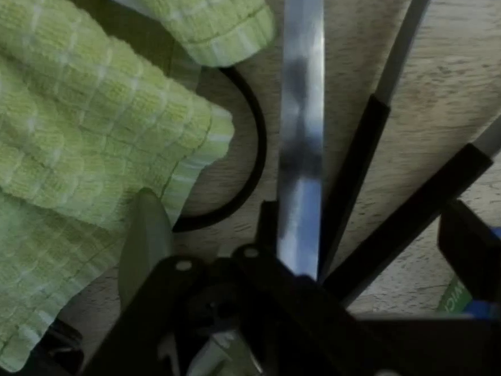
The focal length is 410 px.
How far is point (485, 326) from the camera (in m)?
0.093
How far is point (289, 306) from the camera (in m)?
0.091
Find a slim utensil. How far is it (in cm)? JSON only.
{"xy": [375, 116], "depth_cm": 17.6}
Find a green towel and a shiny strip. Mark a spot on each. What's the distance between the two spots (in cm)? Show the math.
Green towel: at (90, 116), depth: about 14.1 cm
Shiny strip: at (301, 110), depth: about 14.9 cm
Difference across the image: about 7.2 cm
Depth difference = 14.9 - 14.1 = 0.8 cm
Total distance = sqrt(difference across the image^2 + depth difference^2) = sqrt(7.2^2 + 0.8^2) = 7.2 cm
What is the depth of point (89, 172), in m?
0.151
